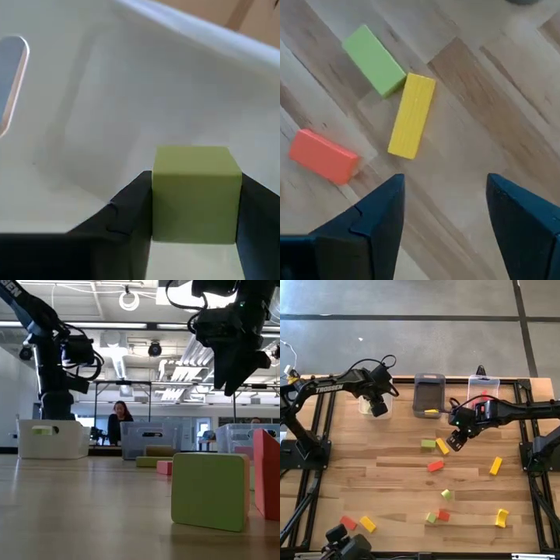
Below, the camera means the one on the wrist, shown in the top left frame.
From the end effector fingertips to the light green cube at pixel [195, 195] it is 2 cm.
